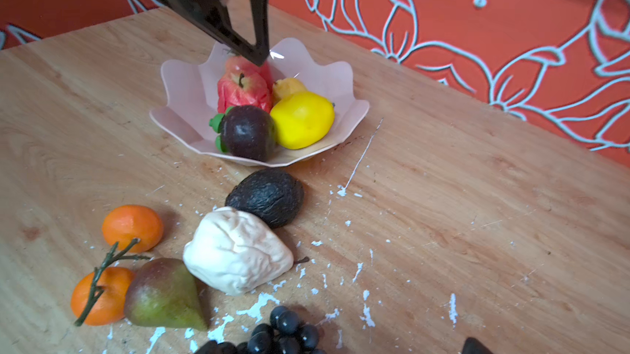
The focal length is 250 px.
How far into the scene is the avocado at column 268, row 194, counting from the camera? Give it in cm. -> 23.8 cm
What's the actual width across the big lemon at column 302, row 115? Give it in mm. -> 73 mm
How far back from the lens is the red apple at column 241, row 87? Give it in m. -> 0.298 m
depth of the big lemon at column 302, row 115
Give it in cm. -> 29.5 cm
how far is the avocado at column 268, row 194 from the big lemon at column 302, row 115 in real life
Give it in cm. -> 11.1 cm
